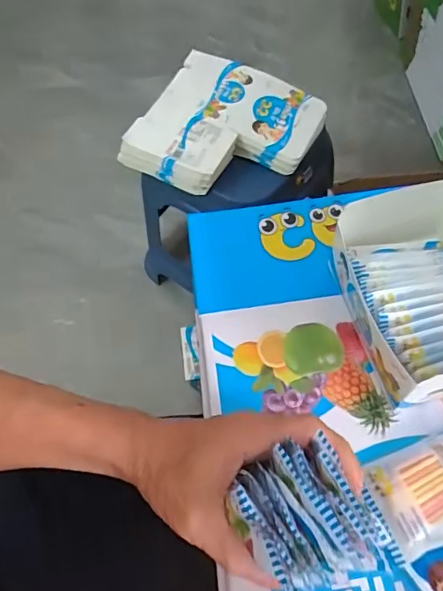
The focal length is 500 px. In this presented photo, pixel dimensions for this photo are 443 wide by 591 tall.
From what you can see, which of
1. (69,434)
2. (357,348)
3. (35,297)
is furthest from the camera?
(35,297)

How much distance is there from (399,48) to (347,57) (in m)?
0.19

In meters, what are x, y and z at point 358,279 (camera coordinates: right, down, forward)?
(0.109, -0.014, 0.396)

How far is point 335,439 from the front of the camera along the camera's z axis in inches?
12.63

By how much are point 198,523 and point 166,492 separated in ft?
0.09

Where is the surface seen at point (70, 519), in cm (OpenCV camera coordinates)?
(-12.9, 18.8, 43.9)

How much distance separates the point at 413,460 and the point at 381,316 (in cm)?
10.5

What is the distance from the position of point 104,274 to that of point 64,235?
0.17 metres

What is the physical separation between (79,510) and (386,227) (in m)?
0.36

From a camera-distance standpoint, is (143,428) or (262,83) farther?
(262,83)

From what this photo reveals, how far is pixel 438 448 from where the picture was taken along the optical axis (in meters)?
0.37

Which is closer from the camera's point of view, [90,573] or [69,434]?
[69,434]

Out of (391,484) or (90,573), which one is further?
(90,573)

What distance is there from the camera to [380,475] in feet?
1.22

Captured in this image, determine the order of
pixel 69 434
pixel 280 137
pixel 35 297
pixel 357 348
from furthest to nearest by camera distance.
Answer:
pixel 35 297 > pixel 280 137 > pixel 357 348 > pixel 69 434

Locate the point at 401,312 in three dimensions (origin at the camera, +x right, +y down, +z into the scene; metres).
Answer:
(0.133, 0.011, 0.370)

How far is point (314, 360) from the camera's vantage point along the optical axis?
16.56 inches

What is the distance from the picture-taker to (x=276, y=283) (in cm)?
45.7

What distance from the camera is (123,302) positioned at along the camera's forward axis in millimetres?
1204

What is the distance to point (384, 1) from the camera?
1554mm

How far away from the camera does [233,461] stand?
1.047 feet

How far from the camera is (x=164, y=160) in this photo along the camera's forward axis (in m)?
0.75

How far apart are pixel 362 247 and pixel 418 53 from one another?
131.5 centimetres
